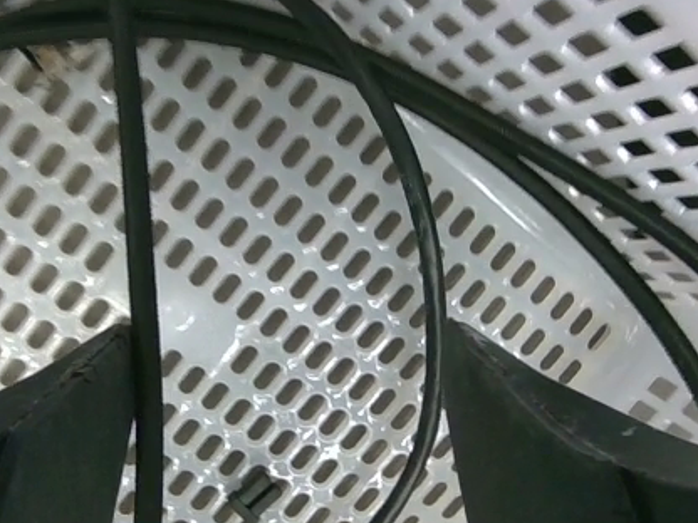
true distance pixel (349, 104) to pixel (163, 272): 8 cm.
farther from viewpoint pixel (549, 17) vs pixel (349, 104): Pixel (349, 104).
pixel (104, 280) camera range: 20 cm.
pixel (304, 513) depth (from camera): 23 cm.
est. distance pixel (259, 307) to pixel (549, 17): 12 cm.
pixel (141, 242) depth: 14 cm.
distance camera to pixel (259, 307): 21 cm.
